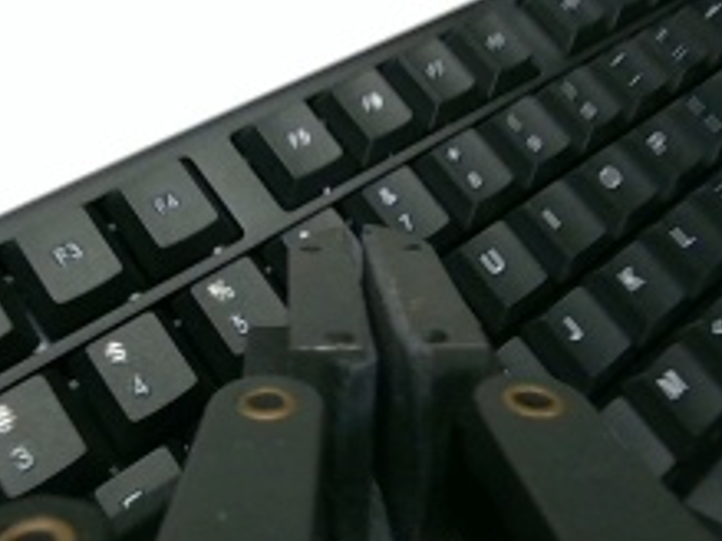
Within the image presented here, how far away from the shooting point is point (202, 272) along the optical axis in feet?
0.383

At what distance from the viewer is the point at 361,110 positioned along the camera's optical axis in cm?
13.7

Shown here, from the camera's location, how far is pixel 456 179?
0.137m

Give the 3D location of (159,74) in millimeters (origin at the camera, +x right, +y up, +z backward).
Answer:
(-45, 44, -155)

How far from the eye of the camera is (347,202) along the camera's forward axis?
131mm

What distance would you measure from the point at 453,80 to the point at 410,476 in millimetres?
95

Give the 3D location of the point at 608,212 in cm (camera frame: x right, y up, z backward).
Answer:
(4.9, 1.2, -14.6)

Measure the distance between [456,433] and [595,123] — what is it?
103 mm

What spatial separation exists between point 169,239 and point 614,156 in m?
0.095

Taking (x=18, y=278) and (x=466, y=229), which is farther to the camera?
(x=466, y=229)

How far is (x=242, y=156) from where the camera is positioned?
0.131 meters

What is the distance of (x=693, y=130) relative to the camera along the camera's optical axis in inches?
6.51

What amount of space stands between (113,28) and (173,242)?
72 millimetres

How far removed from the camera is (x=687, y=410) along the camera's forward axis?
132 mm

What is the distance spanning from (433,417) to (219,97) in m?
0.107

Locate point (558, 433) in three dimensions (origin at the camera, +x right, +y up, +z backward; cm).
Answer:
(1.7, -1.4, -6.6)

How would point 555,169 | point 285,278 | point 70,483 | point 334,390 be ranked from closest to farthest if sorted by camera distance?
point 334,390 < point 70,483 < point 285,278 < point 555,169

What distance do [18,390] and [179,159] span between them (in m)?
0.049

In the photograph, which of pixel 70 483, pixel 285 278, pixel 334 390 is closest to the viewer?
pixel 334 390

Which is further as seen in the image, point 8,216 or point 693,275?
point 693,275

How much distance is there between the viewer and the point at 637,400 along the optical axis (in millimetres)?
131

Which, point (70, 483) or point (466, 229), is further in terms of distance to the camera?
point (466, 229)

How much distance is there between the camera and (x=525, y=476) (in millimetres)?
60
